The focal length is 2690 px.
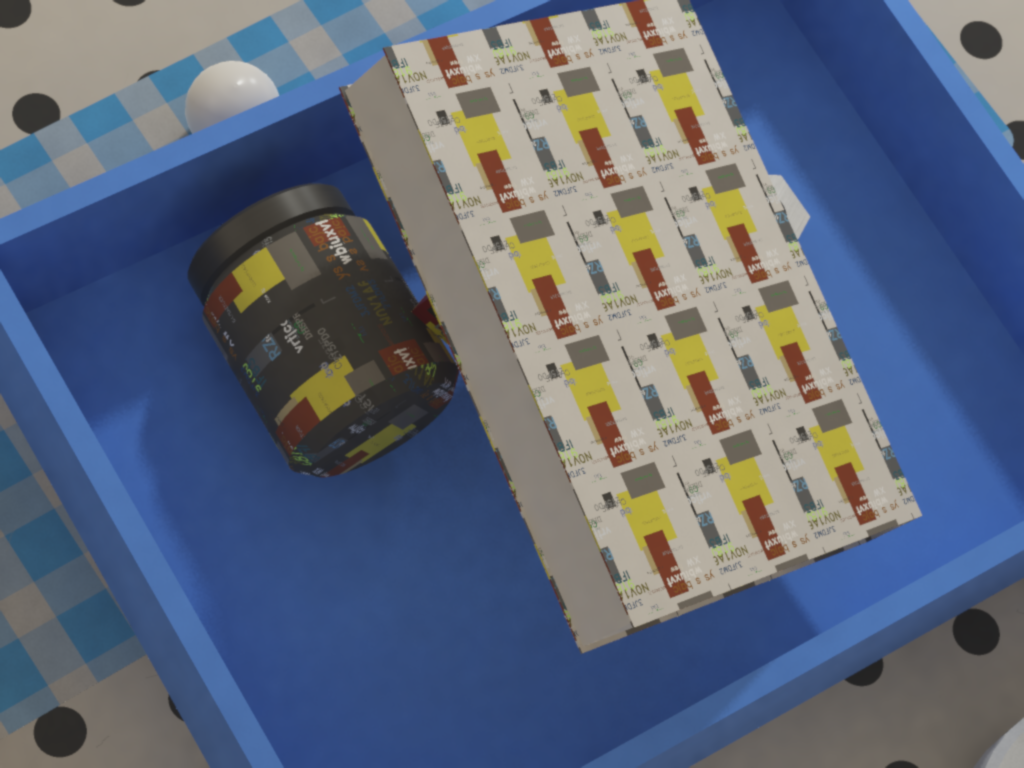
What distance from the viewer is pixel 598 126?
1019 mm

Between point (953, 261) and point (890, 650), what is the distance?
18.4 centimetres

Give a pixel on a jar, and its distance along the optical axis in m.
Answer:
[320, 330], 1.021 m

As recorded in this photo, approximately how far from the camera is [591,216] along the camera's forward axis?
1000mm

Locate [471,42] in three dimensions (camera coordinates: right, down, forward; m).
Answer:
(-0.015, -0.127, 0.998)

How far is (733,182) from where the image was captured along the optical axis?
3.437 ft

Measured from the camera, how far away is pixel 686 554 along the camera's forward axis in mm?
966

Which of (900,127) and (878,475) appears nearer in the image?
(878,475)

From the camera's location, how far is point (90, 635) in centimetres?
104.0

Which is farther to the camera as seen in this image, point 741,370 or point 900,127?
point 900,127

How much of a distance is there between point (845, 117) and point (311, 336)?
29.3 cm

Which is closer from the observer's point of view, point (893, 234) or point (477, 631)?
point (477, 631)

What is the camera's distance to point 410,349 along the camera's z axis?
3.364ft

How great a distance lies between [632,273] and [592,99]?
0.072 meters

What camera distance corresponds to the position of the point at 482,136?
98.5cm

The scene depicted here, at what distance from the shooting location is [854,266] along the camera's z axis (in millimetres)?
1154

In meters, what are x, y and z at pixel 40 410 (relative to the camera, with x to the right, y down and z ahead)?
(-0.178, 0.010, 1.013)

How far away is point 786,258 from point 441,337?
138mm
